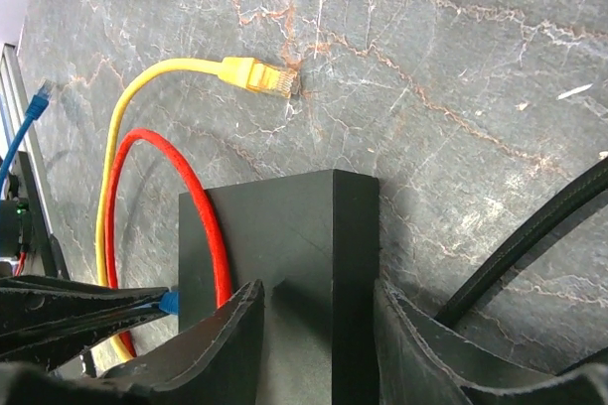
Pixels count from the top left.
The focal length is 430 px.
<question>With 2 inches more along my pointing direction, would I still be short of the yellow plug?</question>
<answer>Yes.</answer>
<question>Say whether the arm needs to shift left or right to align with the yellow plug.</question>
<answer>Left.</answer>
